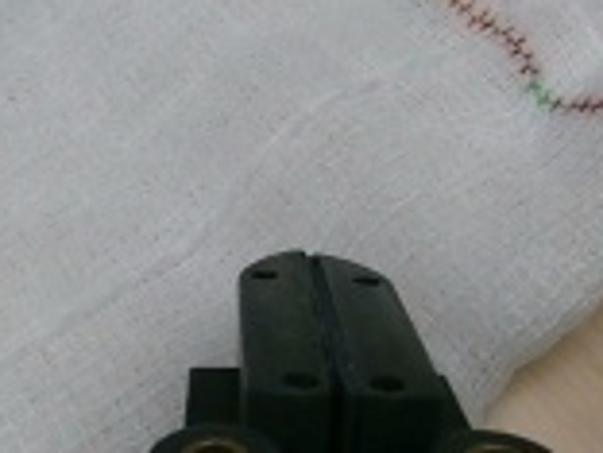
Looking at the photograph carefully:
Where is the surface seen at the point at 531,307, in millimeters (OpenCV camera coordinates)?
(27, 10, 102)

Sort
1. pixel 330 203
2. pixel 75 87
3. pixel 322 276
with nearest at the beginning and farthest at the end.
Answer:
pixel 322 276 → pixel 330 203 → pixel 75 87

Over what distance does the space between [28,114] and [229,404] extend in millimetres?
79

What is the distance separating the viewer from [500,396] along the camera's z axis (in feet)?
0.341

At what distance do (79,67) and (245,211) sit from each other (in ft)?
0.156

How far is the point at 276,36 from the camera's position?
14.9cm

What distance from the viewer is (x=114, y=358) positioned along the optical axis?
10.1 cm

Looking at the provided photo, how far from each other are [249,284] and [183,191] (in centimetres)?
3.7

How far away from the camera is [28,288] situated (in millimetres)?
120

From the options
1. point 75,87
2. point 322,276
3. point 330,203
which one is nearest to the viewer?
point 322,276

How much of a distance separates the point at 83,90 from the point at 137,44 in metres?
0.013

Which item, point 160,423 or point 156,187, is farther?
point 156,187

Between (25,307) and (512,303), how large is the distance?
67 mm

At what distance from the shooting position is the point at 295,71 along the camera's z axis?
144 millimetres

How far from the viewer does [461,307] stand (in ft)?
0.329

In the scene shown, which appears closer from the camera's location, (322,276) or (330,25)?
(322,276)

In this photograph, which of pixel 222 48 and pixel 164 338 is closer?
pixel 164 338

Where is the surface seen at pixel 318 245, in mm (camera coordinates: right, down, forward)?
(2, 3, 108)

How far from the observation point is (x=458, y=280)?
0.102 meters

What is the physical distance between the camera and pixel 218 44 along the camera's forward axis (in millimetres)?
148

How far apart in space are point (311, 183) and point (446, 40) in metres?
0.043

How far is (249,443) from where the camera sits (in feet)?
0.224

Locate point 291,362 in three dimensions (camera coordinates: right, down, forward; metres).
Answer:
(-0.001, 0.013, 0.077)
